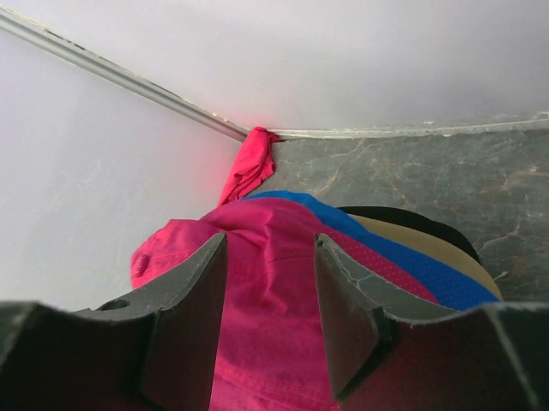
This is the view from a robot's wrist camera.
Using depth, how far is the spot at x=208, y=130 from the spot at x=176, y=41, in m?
0.403 meters
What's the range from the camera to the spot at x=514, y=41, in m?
0.247 meters
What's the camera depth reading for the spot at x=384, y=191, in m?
0.466 meters
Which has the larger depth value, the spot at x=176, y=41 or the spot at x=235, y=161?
The spot at x=235, y=161
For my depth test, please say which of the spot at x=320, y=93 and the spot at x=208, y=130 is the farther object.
The spot at x=208, y=130
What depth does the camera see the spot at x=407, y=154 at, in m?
0.453 meters
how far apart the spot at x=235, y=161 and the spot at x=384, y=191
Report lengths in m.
0.438 meters
